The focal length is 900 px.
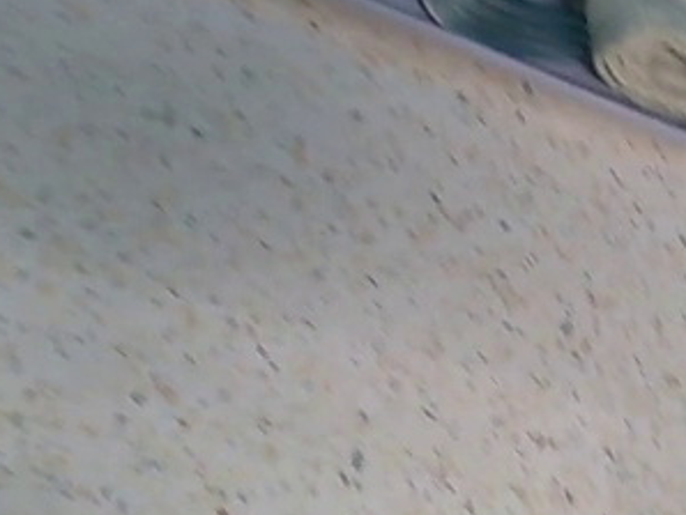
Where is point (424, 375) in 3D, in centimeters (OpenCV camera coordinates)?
(2.5, 3.6, 27.0)

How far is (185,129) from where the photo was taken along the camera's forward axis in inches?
10.37

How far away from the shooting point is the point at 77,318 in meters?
0.240

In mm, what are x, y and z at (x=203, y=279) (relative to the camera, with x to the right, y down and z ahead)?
(-39, 6, 254)

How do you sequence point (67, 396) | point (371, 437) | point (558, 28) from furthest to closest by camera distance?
point (558, 28) → point (371, 437) → point (67, 396)

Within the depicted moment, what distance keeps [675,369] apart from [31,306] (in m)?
0.208

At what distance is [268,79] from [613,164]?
4.97 inches

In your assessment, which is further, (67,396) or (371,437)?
(371,437)

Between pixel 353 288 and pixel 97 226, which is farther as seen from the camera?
pixel 353 288

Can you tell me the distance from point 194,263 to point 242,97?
5.4 cm

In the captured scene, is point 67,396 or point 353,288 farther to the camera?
point 353,288

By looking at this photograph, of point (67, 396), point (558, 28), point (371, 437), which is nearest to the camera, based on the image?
point (67, 396)

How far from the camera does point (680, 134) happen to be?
0.316 m

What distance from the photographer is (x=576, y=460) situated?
0.919 feet

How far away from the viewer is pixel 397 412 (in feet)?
0.865

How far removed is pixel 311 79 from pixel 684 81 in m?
0.127

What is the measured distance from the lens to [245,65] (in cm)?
27.6

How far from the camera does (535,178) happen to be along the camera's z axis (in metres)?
0.302

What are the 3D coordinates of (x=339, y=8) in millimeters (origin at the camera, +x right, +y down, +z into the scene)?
(-1, -80, 292)

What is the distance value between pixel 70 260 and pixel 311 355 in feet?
0.235

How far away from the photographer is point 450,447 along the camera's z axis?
0.875 feet

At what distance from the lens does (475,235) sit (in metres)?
0.288

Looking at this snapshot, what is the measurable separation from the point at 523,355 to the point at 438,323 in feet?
0.102
